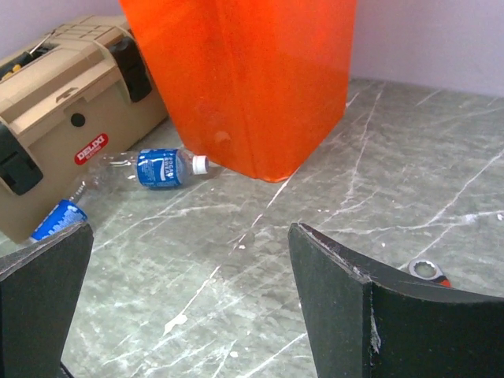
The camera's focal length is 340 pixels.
On which side of the bottle at (161,168), right or left as the camera sees it, should a brace go so it doesn't tip when the gripper pushes it sideways?
=> left
Annotating this image, I draw a line starting at the gripper and ending at the bottle at (161,168). Does it head right or left?
=> left
